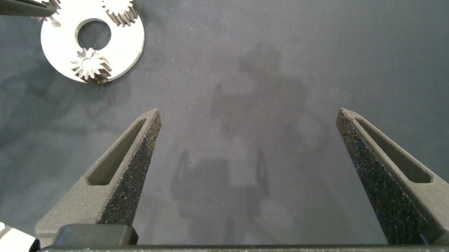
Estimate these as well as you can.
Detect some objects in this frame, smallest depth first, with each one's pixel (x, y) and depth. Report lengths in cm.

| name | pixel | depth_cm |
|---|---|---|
| black plastic part | [76, 236] | 5.9 |
| metal planetary gear carrier | [60, 47] | 31.0 |
| white plastic part | [59, 44] | 31.0 |

